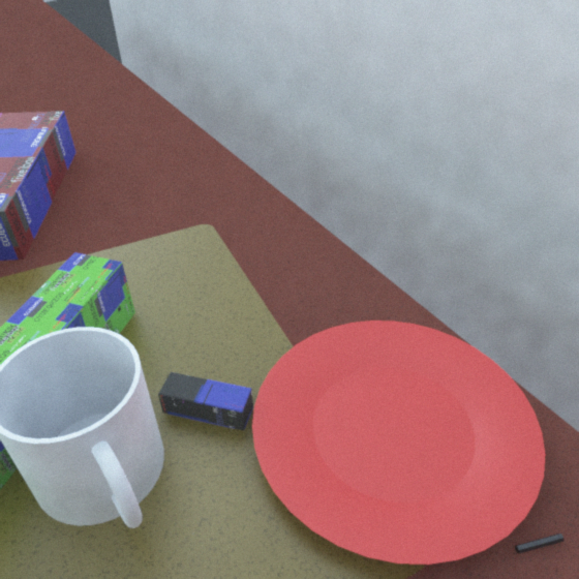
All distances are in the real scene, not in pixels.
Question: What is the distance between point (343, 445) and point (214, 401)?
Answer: 0.100 metres

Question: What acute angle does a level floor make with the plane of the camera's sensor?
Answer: 49°

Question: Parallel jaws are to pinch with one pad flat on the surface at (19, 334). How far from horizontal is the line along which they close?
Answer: 90°

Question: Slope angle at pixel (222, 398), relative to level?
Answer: 0°

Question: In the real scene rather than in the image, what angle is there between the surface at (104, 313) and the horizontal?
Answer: 90°

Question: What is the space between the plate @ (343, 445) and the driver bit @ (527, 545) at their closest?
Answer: 0.013 metres

